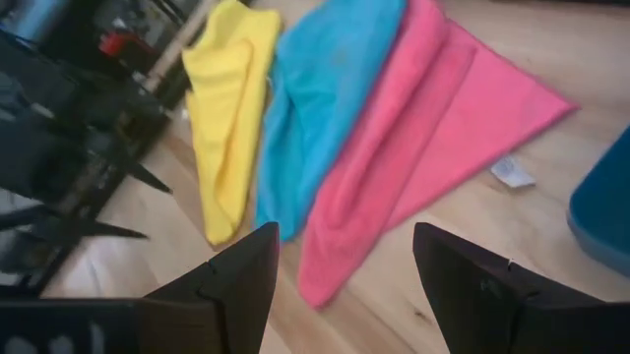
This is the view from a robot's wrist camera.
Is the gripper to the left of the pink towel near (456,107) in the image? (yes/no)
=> Yes.
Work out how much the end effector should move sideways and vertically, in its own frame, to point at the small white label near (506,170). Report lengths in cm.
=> Right 14.3 centimetres, down 2.8 centimetres.
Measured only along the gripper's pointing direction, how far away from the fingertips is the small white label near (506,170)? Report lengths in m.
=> ~0.147 metres.
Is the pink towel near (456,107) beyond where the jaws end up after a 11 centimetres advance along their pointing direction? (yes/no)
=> Yes.
